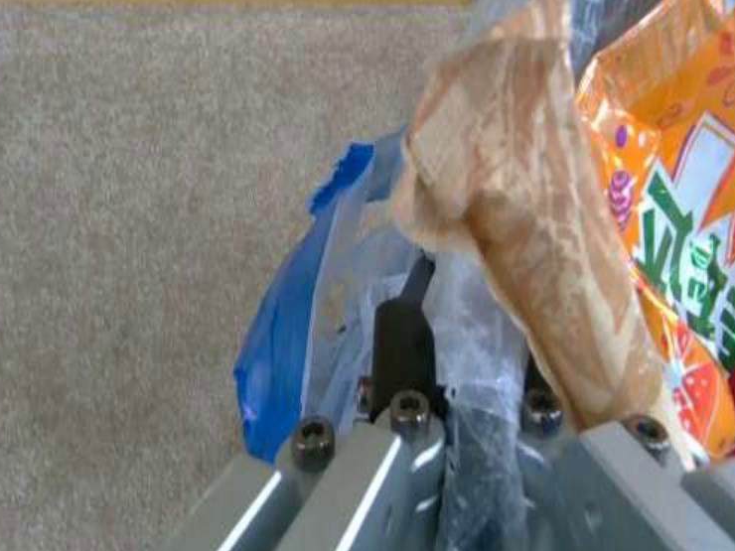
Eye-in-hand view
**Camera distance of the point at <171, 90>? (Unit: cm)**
48.5 centimeters.

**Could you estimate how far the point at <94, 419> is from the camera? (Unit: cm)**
37.8 centimeters.

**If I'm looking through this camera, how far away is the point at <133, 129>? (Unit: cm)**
46.0 centimeters.

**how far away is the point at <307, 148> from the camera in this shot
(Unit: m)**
0.521 meters.

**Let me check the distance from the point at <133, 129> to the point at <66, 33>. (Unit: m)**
0.091 meters.

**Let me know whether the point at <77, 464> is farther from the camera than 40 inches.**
No.

